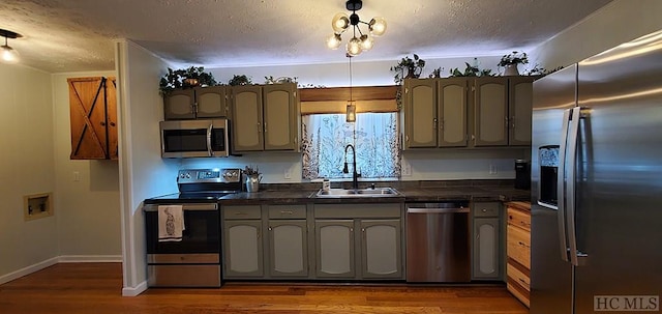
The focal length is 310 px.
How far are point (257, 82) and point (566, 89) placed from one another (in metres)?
3.00

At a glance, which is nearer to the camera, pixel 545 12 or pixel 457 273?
pixel 545 12

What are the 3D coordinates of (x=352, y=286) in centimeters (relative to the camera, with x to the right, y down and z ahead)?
(20, 122, 293)

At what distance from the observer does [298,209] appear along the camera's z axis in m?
2.97

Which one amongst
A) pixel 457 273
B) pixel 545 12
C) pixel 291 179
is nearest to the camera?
pixel 545 12

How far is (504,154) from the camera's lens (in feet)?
11.3

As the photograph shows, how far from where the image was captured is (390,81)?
11.7 feet

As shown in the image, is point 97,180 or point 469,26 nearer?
point 469,26

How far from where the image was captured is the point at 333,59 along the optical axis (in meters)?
3.51

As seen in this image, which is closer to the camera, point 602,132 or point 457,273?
point 602,132

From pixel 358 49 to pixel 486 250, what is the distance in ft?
7.01

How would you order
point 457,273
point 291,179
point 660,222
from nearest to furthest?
point 660,222
point 457,273
point 291,179

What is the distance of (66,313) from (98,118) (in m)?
1.93

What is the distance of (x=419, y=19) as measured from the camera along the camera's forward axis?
2477mm

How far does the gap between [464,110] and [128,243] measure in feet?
11.3

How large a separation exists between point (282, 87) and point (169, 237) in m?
1.84

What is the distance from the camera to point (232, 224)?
9.87ft

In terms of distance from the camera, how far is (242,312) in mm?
2541

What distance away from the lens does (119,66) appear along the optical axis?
2.79 m

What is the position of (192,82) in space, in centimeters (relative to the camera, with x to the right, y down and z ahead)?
(-146, -79, 329)

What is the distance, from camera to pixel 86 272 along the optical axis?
138 inches

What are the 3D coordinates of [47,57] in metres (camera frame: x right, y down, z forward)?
(-2.94, -1.03, 3.22)

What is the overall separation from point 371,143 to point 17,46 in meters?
3.53
